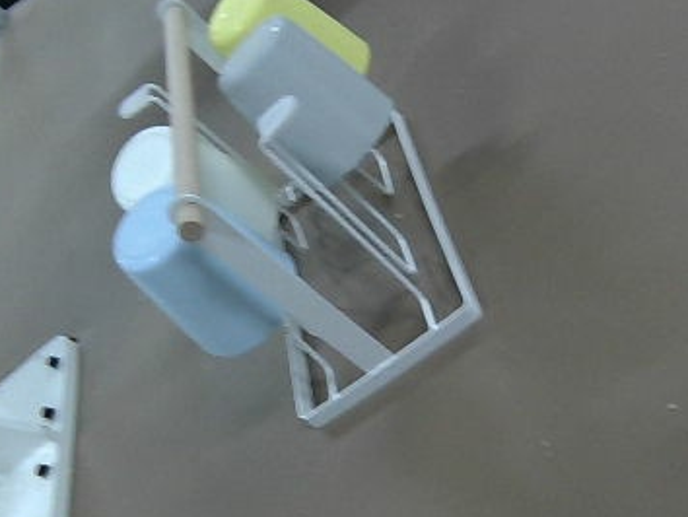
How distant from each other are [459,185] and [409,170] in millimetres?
55

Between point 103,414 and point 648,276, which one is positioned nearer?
point 648,276

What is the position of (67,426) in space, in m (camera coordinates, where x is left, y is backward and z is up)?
(0.227, -0.744, -0.139)

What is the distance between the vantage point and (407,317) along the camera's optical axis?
56.1 cm

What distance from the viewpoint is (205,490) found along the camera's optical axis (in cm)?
59.7

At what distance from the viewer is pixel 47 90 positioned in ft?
4.377

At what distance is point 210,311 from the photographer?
49.7 cm

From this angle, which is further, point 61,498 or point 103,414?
point 103,414

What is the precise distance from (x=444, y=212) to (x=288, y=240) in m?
0.147

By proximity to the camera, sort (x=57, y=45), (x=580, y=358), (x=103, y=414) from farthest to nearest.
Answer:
(x=57, y=45)
(x=103, y=414)
(x=580, y=358)

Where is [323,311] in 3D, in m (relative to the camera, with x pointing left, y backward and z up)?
(0.011, -0.496, -0.030)

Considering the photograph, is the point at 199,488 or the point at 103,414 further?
the point at 103,414

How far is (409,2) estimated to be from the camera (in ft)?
2.571

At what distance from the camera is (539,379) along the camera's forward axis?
1.530 feet

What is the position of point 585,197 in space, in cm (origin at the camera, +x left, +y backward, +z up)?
(-14.0, -51.8, 3.5)

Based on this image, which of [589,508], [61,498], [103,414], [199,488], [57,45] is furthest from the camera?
[57,45]

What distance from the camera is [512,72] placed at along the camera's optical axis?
0.631 m

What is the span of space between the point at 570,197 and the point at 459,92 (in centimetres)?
16.6

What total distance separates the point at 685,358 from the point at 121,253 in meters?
0.295

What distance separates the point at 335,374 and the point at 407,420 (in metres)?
0.076

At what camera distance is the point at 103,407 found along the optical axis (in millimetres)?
743

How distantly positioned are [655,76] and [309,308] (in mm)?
249

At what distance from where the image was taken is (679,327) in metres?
0.429
